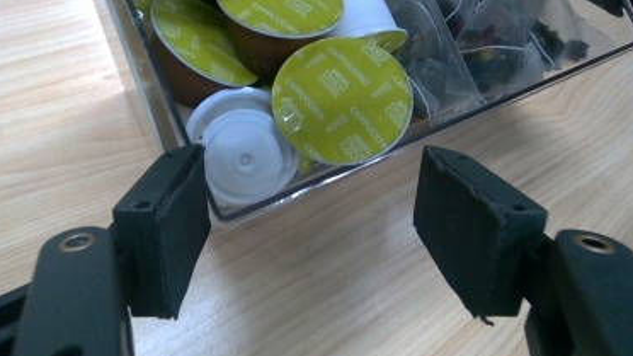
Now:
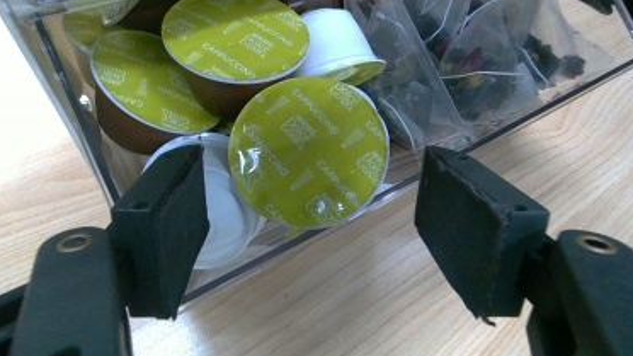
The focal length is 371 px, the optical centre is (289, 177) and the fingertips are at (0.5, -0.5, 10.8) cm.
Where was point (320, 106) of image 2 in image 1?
[353, 61]
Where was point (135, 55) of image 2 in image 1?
[186, 15]
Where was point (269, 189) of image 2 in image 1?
[308, 130]
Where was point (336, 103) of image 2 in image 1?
[367, 59]
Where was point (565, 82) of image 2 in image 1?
[570, 65]
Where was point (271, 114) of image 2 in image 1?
[309, 68]
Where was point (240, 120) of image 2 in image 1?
[282, 72]
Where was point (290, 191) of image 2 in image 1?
[326, 132]
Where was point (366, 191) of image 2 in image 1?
[392, 134]
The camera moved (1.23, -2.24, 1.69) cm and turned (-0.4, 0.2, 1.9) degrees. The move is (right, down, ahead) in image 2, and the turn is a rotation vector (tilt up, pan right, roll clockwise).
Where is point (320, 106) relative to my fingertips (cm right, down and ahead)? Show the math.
Match in image 1: (353, 61)
Lens distortion: small
Corrected for the turn = (353, 61) rotated by (0.4, -0.2, -1.9) degrees = (348, 56)
Disparity in y = 56 - 106 = -50 px
Pixels from centre = 56 - 177 = -121 px
Depth = (focal length * move down - pixels from centre * move ahead) / disparity = (371 * (-2.24) - (-121) * 1.69) / (-50) = (-831.04 - (-204.49)) / (-50) = -626.55 / (-50) = 12.5 cm
Right of the camera = (x - centre x) * depth / focal length = (320 - 289) * 12.5 / 371 = 1.0 cm
Down from the camera = (y - centre y) * depth / focal length = (106 - 177) * 12.5 / 371 = -2.4 cm
From the fingertips = (right, down, depth) - fingertips = (1.0, -2.4, 12.5) - (0.5, -0.5, 10.8) = (0.5, -1.9, 1.7) cm
Between the fingers? no
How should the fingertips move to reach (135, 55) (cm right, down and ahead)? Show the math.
Match in image 1: (186, 15)
Lens distortion: small
Corrected for the turn = (186, 15) rotated by (0.4, -0.2, -1.9) degrees = (179, 15)
Disparity in x = 179 - 135 = 44 px
Pixels from centre = 179 - 289 = -110 px
Depth = (focal length * move right - pixels from centre * move ahead) / disparity = (371 * 1.23 - (-110) * 1.69) / 44 = (456.33 - (-185.9)) / 44 = 642.23 / 44 = 14.6 cm
Right of the camera = (x - centre x) * depth / focal length = (135 - 289) * 14.6 / 371 = -6.1 cm
Down from the camera = (y - centre y) * depth / focal length = (55 - 177) * 14.6 / 371 = -4.8 cm
From the fingertips = (right, down, depth) - fingertips = (-6.1, -4.8, 14.6) - (0.5, -0.5, 10.8) = (-6.6, -4.3, 3.8) cm
Between the fingers? no
